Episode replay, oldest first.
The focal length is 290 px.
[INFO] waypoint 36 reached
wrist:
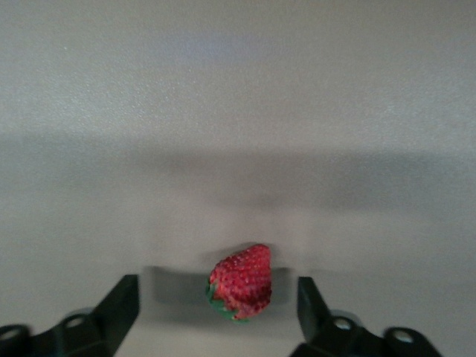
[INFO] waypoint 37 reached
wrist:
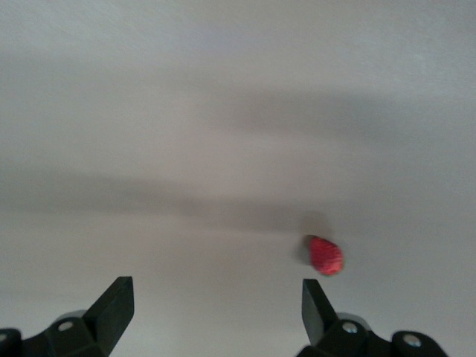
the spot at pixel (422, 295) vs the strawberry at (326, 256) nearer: strawberry at (326, 256)
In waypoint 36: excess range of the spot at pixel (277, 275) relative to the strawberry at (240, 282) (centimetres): 2.2
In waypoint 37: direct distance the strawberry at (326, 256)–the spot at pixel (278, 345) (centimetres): 14.8
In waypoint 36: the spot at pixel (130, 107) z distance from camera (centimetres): 14.3
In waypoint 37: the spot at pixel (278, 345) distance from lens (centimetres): 33.9
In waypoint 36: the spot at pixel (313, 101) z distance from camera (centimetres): 13.9
